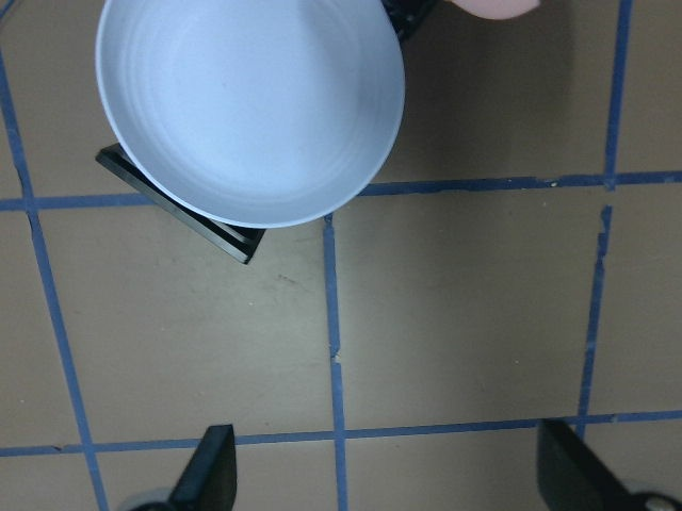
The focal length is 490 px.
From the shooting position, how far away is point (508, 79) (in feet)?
1.27

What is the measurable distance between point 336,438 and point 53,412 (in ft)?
0.87

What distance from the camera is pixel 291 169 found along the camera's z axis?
373mm

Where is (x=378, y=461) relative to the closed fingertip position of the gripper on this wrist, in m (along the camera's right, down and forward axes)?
(0.022, 0.147, 0.333)

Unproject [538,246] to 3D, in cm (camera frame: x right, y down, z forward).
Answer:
(17.0, -1.0, 43.2)

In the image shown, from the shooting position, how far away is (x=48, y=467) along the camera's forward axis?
18.82 inches

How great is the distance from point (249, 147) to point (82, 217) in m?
0.16

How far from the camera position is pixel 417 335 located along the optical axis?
0.45 meters

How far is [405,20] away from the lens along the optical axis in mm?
363

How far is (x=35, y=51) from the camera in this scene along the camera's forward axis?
0.37 m

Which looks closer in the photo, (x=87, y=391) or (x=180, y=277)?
(x=180, y=277)

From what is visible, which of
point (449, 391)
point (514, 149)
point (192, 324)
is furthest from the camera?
point (449, 391)

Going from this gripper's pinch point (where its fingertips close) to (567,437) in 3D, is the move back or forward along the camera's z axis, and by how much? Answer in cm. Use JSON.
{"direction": "back", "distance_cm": 2.9}

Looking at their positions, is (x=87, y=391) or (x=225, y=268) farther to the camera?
(x=87, y=391)

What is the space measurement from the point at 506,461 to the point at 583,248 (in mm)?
230

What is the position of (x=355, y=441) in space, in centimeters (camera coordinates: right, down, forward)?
(1.1, 18.0, 48.5)

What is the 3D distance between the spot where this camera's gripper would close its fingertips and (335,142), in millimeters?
256

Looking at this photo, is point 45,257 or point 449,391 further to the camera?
point 449,391

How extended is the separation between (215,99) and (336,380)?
0.877 ft

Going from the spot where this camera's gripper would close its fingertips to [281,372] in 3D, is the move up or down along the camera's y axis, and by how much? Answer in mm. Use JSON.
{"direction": "down", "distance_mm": 49}

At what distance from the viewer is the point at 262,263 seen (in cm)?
42.6

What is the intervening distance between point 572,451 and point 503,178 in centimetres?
32.0

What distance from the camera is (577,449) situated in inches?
4.91

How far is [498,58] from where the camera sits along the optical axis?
1.259 ft

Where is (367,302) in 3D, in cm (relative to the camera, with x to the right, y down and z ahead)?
(2.1, 4.1, 44.1)

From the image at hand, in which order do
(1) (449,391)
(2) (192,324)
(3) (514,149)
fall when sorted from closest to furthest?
(3) (514,149)
(2) (192,324)
(1) (449,391)
